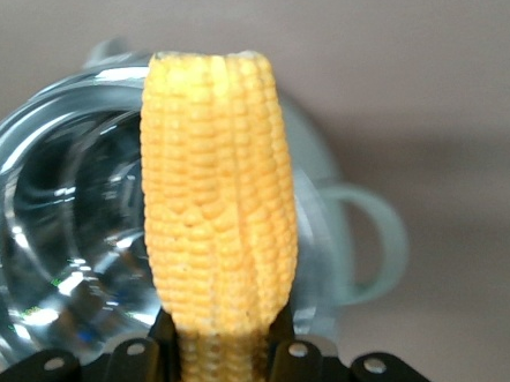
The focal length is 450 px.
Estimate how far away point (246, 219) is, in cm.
12.2
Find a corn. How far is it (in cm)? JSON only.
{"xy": [217, 181], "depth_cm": 11.7}
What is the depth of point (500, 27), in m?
0.321
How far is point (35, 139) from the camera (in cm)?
24.5
